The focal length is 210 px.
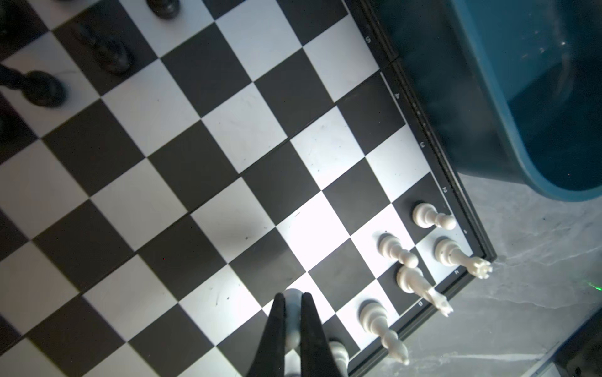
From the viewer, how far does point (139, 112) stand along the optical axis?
0.11 m

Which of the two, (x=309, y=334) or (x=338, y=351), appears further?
(x=338, y=351)

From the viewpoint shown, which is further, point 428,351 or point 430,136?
point 428,351

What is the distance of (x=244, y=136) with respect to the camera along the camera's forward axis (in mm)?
124

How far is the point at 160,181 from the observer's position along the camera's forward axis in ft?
0.39

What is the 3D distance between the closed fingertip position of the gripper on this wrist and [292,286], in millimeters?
43

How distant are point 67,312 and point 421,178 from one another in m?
0.23

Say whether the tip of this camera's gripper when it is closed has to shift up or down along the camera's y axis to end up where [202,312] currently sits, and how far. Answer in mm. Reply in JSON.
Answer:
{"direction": "down", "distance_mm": 22}

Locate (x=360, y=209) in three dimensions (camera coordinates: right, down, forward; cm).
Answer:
(4.4, 1.5, 13.9)

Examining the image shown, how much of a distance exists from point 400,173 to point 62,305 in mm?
213

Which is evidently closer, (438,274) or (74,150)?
(74,150)

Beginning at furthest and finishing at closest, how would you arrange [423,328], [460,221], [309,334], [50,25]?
[423,328] > [460,221] > [50,25] > [309,334]

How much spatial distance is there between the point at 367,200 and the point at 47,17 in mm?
195

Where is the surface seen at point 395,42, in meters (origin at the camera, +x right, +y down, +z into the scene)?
(0.063, -0.083, 0.131)

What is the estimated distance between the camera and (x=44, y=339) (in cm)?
11.7

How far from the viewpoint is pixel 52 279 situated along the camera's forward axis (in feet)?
0.38

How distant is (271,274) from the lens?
0.13m

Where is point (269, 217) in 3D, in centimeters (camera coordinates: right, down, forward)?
(-1.5, 1.8, 13.0)

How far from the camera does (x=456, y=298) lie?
18.5 centimetres

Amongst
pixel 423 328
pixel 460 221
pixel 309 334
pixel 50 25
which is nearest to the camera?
pixel 309 334

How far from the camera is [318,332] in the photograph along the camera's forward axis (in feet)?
0.23

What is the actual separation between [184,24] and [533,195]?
0.976 ft

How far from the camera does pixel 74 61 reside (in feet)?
0.35

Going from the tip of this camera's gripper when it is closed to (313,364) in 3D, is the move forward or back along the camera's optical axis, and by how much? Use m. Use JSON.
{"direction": "back", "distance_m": 0.034}

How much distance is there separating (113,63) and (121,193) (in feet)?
0.20

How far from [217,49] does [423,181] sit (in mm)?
151

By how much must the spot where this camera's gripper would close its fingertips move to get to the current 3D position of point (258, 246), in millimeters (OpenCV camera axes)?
(-21, -16, 36)
